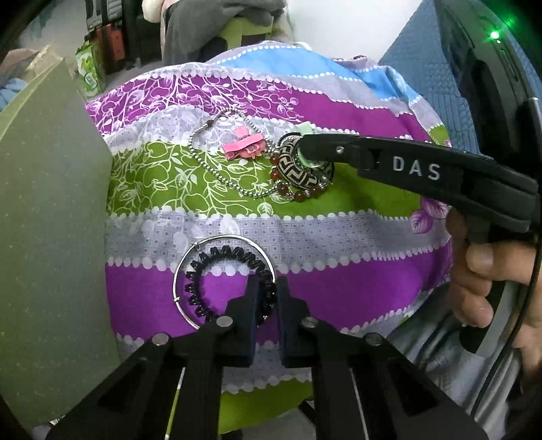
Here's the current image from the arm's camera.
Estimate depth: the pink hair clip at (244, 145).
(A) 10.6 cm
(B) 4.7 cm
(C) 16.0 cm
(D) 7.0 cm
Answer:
C
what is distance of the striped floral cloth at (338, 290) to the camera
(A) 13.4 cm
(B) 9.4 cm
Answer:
A
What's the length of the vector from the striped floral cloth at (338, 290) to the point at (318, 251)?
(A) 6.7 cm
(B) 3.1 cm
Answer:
B
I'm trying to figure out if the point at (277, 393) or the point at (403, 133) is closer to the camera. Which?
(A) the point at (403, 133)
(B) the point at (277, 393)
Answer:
B
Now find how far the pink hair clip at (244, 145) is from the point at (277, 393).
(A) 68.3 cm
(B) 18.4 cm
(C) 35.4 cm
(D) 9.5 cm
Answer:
B
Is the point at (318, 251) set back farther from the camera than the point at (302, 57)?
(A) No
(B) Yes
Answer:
A
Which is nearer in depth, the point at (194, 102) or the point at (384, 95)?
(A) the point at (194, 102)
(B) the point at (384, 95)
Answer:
A
